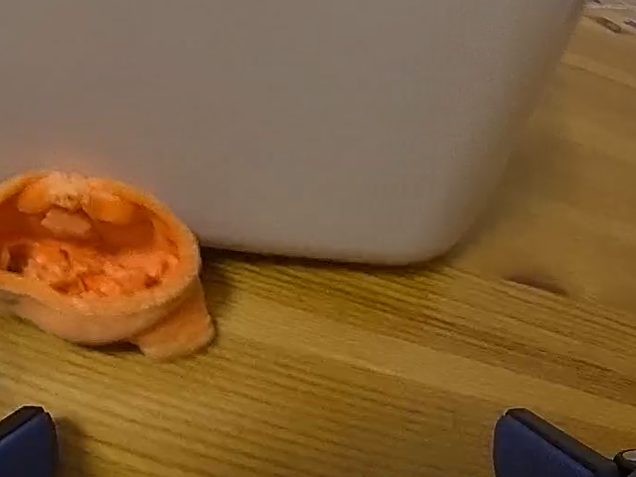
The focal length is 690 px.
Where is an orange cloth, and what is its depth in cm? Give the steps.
Location: (92, 259)
Endpoints: (76, 342), (108, 179)
Apparent size = sqrt((108 - 76)^2 + (342 - 179)^2) = 166 px
Real size: about 4.1 cm
Distance from the camera = focal length * real size / apparent size = 690 * 4.1 / 166 = 17.0 cm
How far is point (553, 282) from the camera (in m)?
0.221
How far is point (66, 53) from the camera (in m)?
0.139
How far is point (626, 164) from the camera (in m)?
0.284
